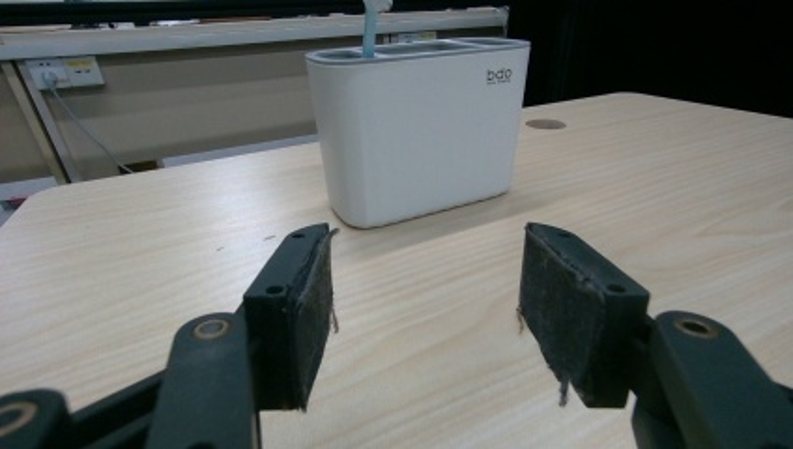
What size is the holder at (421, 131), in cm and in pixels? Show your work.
Physical size ≈ 14.2 cm
Edges: (320, 141), (517, 122)
Size in the image = √((517 - 320)² + (141 - 122)²) = 198 px
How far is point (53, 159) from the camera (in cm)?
134.1
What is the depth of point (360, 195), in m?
0.273
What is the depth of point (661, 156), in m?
0.399
